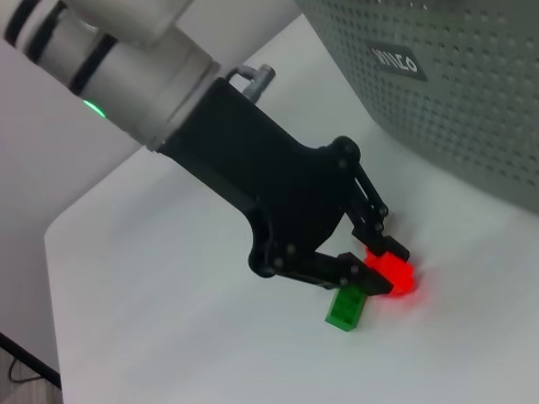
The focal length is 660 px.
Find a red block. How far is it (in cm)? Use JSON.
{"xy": [389, 273], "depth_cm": 39.0}
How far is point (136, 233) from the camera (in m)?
0.647
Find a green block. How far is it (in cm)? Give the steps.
Position in the image: (345, 308)
Edges: (333, 302), (361, 313)
Span in pixels = sqrt((361 - 333)^2 + (313 - 302)^2) = 30 px
True span ≈ 1.8 cm
Depth = focal length * true span / span in pixels = 660 * 1.8 / 30 = 39.6 cm
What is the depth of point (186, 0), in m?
0.278
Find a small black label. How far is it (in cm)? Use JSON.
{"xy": [395, 62], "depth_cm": 36.8}
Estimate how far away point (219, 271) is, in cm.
52.2
